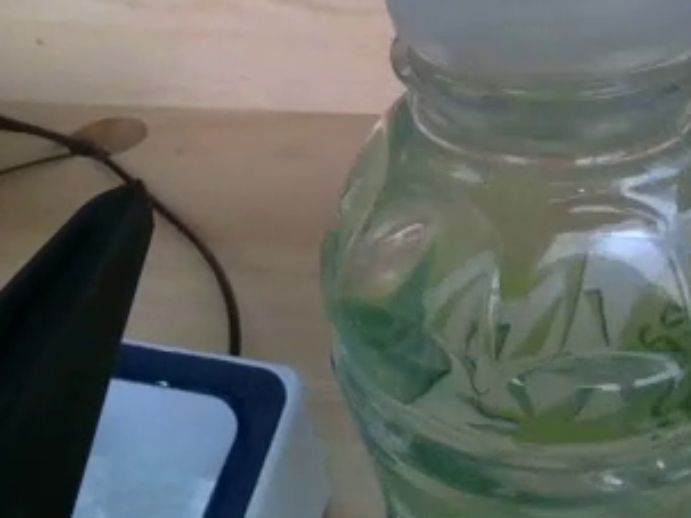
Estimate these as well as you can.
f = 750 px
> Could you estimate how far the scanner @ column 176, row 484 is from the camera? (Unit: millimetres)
Estimated at 199 mm.
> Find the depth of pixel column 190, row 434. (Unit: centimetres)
21.0 cm.
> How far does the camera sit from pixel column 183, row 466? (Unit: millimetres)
The camera is 203 mm from pixel column 183, row 466.
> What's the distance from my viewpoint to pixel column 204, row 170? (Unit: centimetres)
Somewhere near 43.5 cm.
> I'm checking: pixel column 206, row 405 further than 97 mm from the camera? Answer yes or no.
Yes
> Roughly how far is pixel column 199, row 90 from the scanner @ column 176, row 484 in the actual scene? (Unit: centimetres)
My estimate is 33.6 cm.
